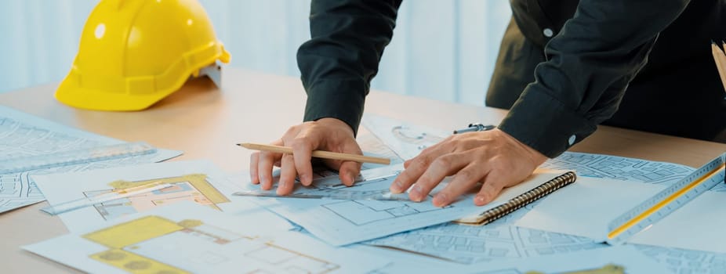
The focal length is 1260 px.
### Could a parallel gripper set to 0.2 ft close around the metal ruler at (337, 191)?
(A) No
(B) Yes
B

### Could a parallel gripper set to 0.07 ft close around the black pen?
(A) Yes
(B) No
A

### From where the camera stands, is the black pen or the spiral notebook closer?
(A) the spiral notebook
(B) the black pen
A

